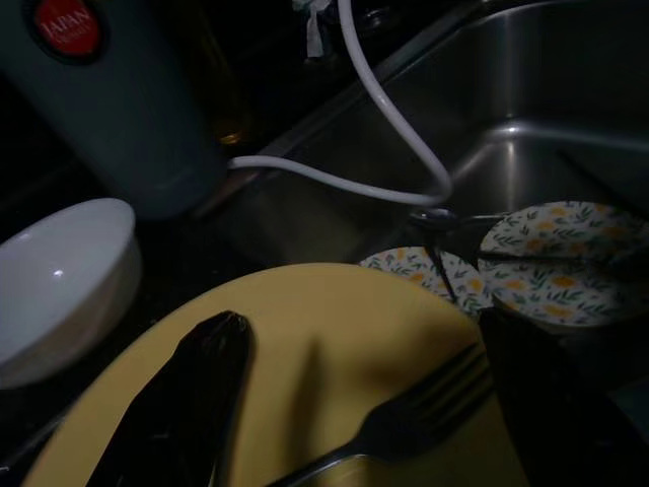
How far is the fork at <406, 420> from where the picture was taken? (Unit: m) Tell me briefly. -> 0.132 meters, roughly.
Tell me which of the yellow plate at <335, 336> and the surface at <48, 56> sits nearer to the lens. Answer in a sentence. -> The yellow plate at <335, 336> is nearer the lens.
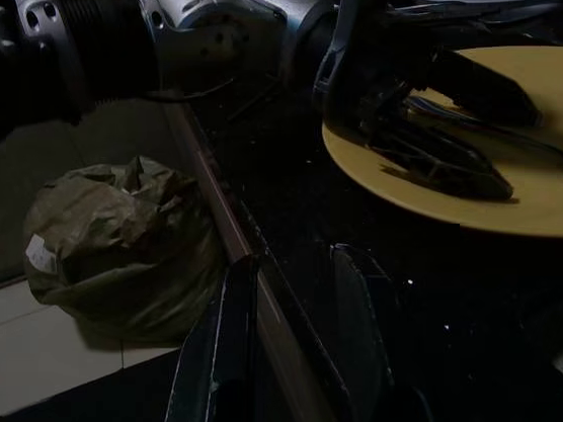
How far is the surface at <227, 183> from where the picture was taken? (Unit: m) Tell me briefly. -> 0.268 meters, roughly.
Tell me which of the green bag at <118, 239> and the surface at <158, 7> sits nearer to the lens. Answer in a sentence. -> The surface at <158, 7> is nearer the lens.
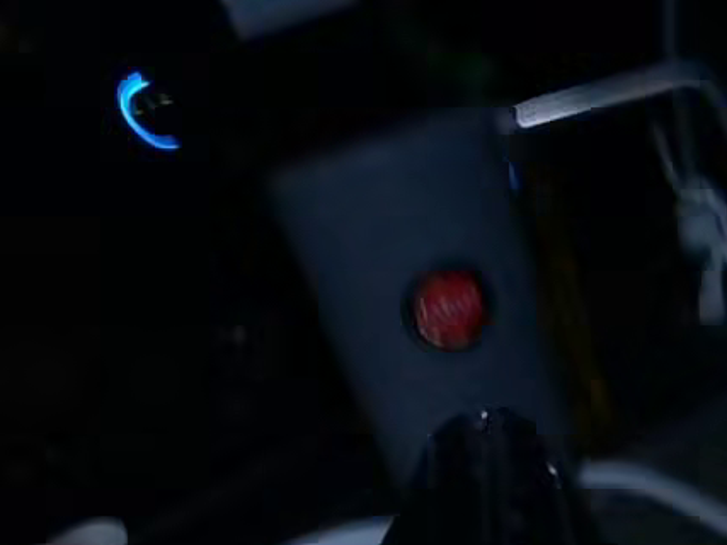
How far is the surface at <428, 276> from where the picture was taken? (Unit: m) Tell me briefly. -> 0.397 meters, roughly.
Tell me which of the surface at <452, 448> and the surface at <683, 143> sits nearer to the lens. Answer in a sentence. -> The surface at <452, 448> is nearer the lens.
